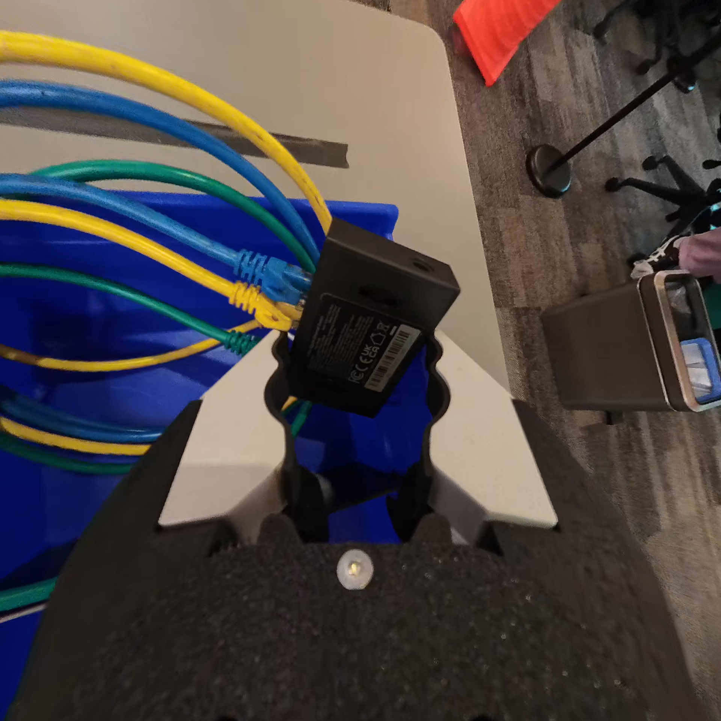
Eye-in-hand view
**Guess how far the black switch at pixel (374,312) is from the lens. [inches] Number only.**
4.7

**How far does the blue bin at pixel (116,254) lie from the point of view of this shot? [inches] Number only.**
5.8

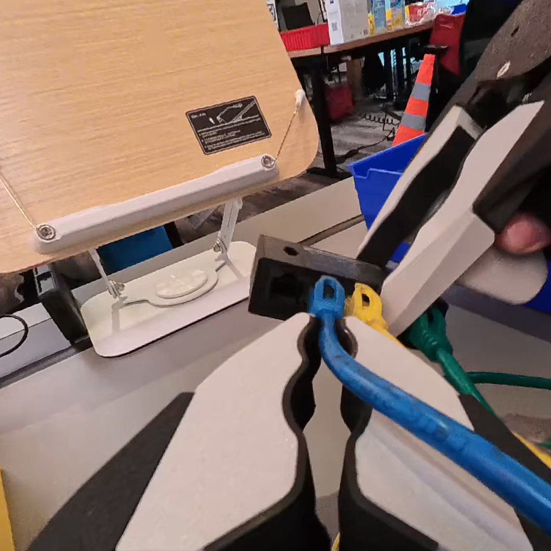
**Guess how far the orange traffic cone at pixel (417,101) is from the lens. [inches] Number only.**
79.3

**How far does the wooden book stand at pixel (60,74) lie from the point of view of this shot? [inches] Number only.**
15.8

